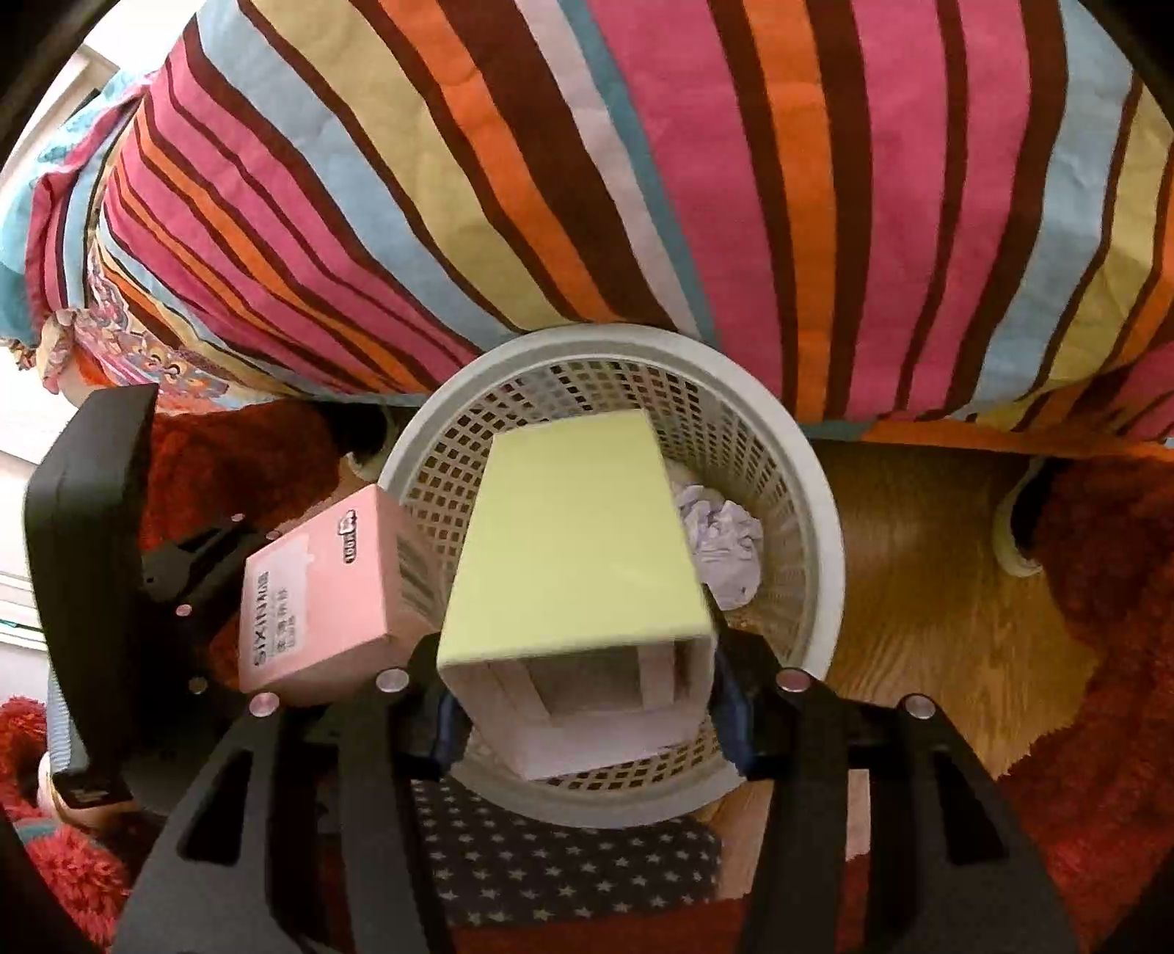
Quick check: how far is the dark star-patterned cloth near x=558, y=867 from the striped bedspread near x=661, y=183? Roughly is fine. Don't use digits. Thirty-one centimetres.
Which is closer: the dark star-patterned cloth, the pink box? The pink box.
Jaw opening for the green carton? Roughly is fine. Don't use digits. Five centimetres.
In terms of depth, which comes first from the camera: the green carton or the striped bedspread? The green carton.
